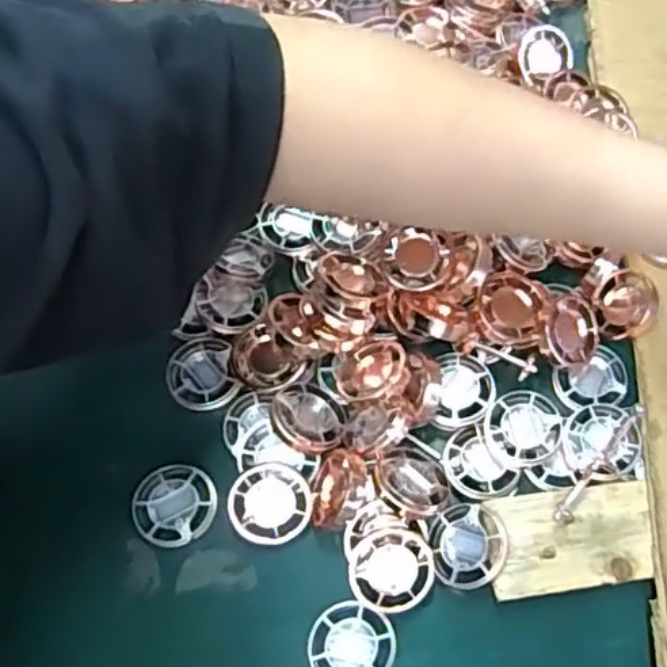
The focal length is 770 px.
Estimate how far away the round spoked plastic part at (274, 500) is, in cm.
36.7
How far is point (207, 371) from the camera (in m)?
0.40
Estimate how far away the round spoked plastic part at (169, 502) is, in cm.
37.4
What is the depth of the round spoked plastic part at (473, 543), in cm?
36.3
